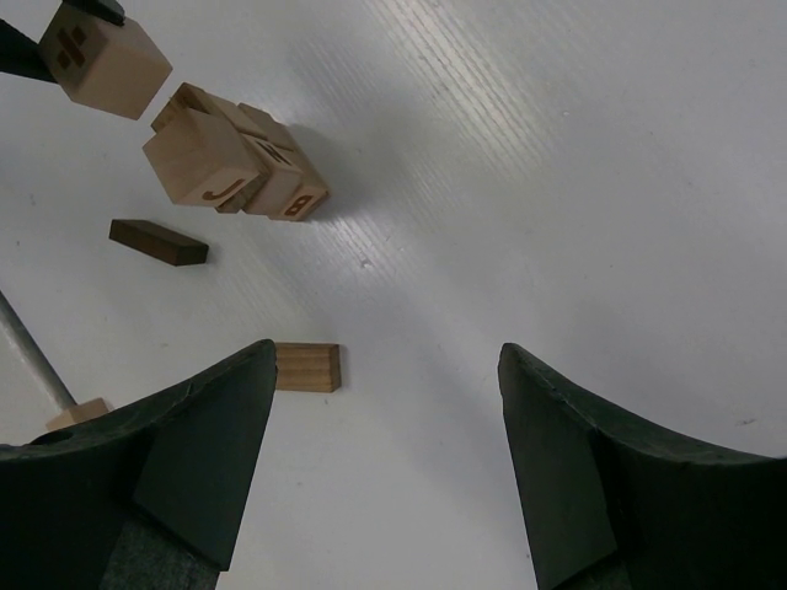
### how much further does the gripper need to advance to be level with the dark brown block at 143,236
Use a full sentence.
The gripper's remaining advance to be level with the dark brown block at 143,236 is 154mm.

### How far must I push the gripper forward so the fingertips line up with the tan cube at 107,66? Use a full sentence.
Moving straight along its axis, the tool tip reaches the level of the tan cube at 107,66 after 97mm.

### Identify whether the dark brown block at 143,236 is left or right of the gripper in the image. Use a full sentence.
To center on the dark brown block at 143,236, the arm must translate left.

### Relative to the gripper, is the tan cube at 107,66 on the left? Reply YES or NO.
YES

